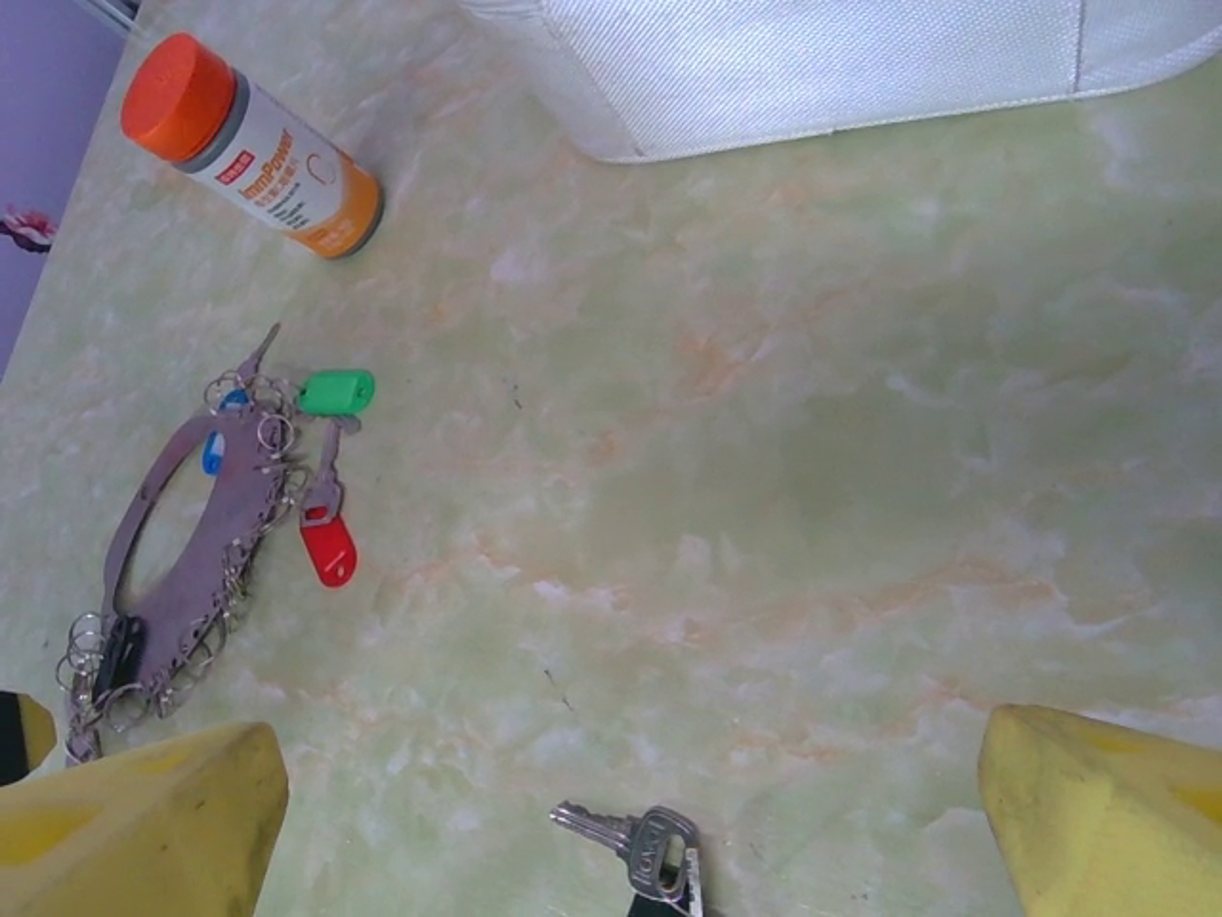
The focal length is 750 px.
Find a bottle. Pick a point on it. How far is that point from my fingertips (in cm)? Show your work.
Where the fingertips would meet: pixel (630, 751), depth ≈ 9.3 cm
Bottle: pixel (193, 109), depth ≈ 30.6 cm
Forward = object depth − fingertip depth = 30.6 − 9.3 = 21.3 cm
Right of the fingertips ≈ -17.7 cm
Down from the fingertips ≈ -18.2 cm
Total distance = √(forward² + right² + down²) = √(21.3² + (-17.7)² + (-18.2)²) = 33.1 cm
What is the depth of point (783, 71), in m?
0.25
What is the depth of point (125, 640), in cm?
38.5
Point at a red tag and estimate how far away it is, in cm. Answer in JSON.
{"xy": [329, 543], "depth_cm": 34.3}
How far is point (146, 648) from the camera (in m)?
0.39
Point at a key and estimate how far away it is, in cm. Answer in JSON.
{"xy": [642, 841], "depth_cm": 23.6}
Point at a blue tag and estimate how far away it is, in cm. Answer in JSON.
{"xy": [214, 447], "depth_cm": 40.4}
